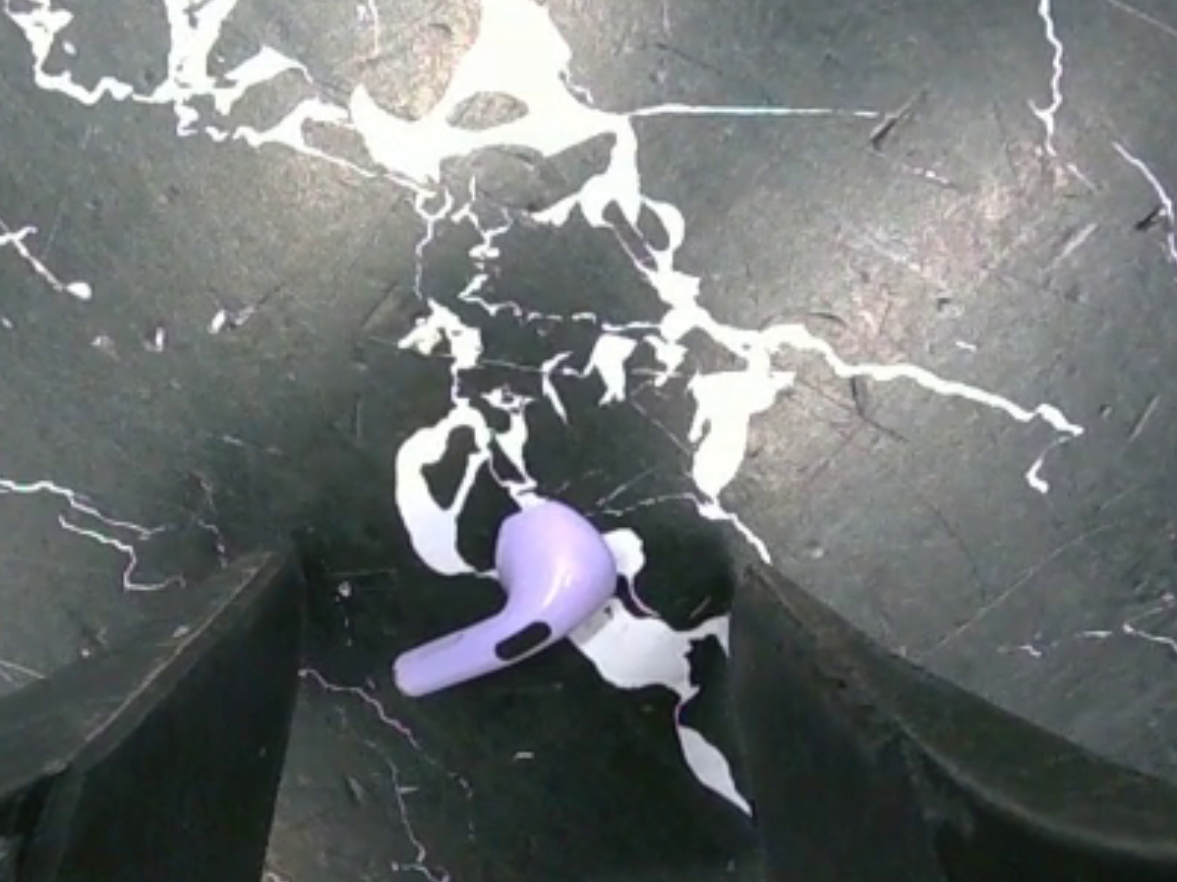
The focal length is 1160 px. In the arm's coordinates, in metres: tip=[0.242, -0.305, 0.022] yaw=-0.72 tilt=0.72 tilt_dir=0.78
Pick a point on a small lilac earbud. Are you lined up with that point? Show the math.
Small lilac earbud: pixel (556, 567)
Spot straight below the gripper: (510, 576)
Gap right in the picture ≈ 0.006 m
Gap up in the picture ≈ 0.002 m
Picture right, in the arm's axes = (cos(yaw), sin(yaw)) = (cos(-0.72), sin(-0.72)) = (0.752, -0.659)
Picture up, in the arm's axes = (-sin(yaw), cos(yaw)) = (0.659, 0.752)
Move = gap right × picture right + gap up × picture up = 0.006 × (0.752, -0.659) + 0.002 × (0.659, 0.752) = (0.006, -0.002) m
Goal = tip + move = (0.242, -0.305) + (0.006, -0.002) = (0.248, -0.307) m
Length of the move = √(0.006² + (-0.002)²) = 0.006 m
Lined up (within 0.02 m)? 0.006 < 0.02, so yes
